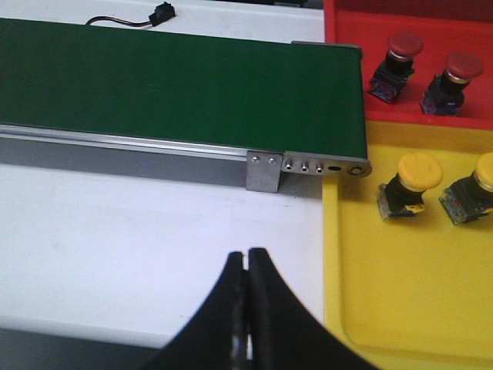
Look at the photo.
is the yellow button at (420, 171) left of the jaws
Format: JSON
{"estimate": false}

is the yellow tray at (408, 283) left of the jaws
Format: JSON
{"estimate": false}

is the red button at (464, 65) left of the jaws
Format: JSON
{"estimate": false}

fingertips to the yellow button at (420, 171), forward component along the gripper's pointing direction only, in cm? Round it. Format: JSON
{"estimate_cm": 21}

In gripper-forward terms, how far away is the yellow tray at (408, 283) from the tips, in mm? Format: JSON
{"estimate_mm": 196}

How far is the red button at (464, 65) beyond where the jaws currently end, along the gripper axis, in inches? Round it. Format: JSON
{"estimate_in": 12}

